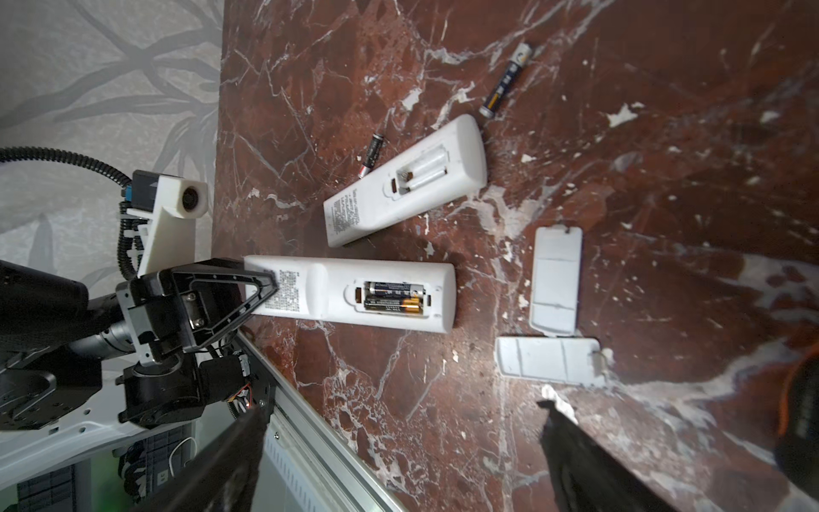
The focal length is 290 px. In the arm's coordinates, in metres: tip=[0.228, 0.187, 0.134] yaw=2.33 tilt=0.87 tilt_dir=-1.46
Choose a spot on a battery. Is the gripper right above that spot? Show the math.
Battery: pixel (521, 54)
Where the gripper would land: (529, 343)
Error right in the image ≈ 0.001 m
Error up in the image ≈ 0.173 m
Image right, in the arm's axes = (cos(yaw), sin(yaw)) = (cos(2.33), sin(2.33)) = (-0.688, 0.725)
Image up, in the arm's axes = (-sin(yaw), cos(yaw)) = (-0.725, -0.688)
Move = error right · image right + error up · image up = 0.001 · (-0.688, 0.725) + 0.173 · (-0.725, -0.688) = (-0.126, -0.118) m
Target = tip + move = (0.228, 0.187) + (-0.126, -0.118) = (0.102, 0.069) m
Length of the move = √((-0.126)² + (-0.118)²) = 0.173 m
Lined up (within 0.02 m)? 0.173 ≥ 0.02, so no
